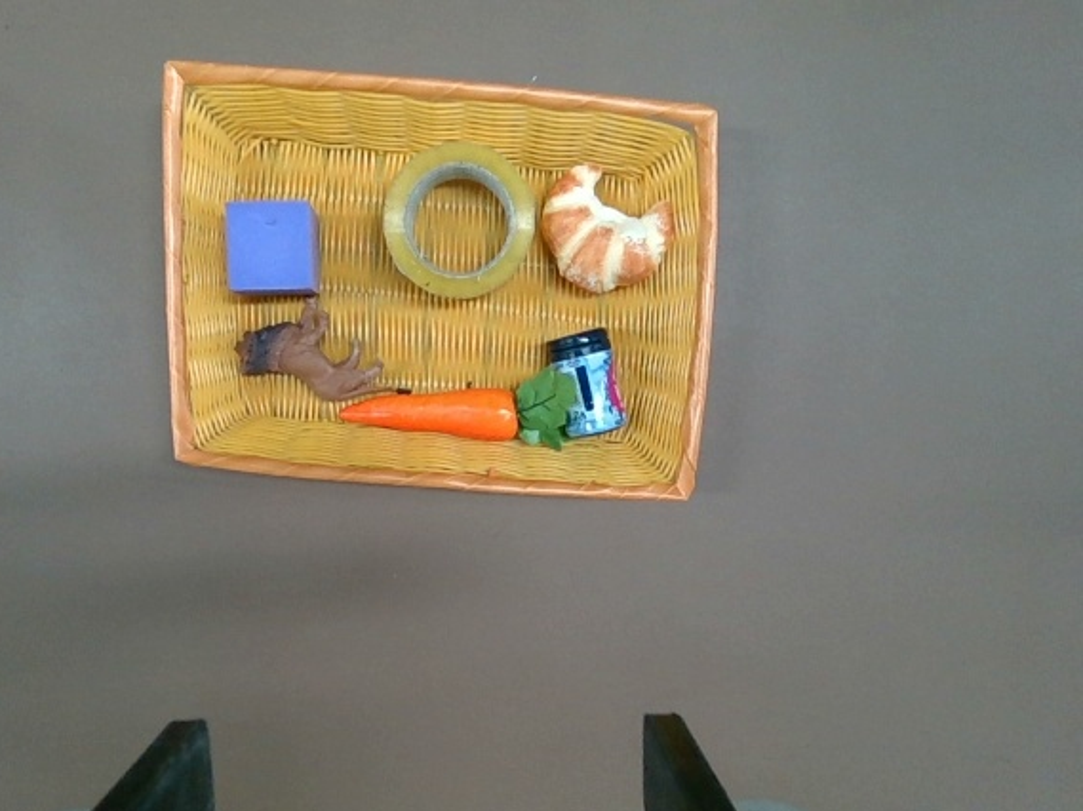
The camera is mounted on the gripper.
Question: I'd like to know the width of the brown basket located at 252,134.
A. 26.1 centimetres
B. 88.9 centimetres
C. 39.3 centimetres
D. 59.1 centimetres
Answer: C

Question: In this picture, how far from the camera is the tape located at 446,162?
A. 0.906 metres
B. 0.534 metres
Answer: B

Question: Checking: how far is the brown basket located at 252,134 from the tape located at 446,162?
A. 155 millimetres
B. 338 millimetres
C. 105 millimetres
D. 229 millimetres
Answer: A

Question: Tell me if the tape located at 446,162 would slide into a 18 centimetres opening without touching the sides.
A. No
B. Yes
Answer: B

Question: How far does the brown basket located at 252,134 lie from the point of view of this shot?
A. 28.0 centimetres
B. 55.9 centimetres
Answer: B

